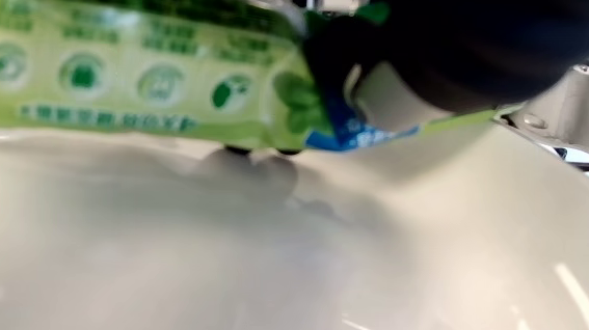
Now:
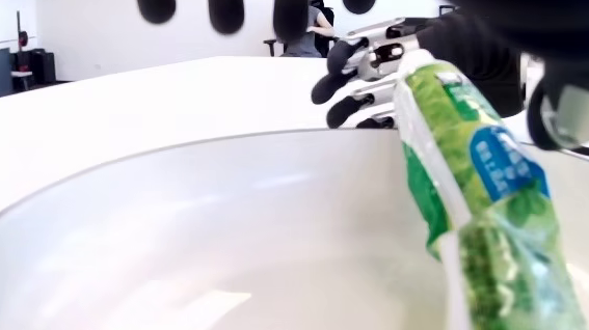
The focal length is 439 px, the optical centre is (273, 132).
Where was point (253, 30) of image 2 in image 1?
out of view
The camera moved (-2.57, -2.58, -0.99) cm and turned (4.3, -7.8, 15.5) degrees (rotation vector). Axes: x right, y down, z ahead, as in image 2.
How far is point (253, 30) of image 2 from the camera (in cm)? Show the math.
Match in image 1: out of view, so can't triangulate
Estimated depth ~ 412.9 cm
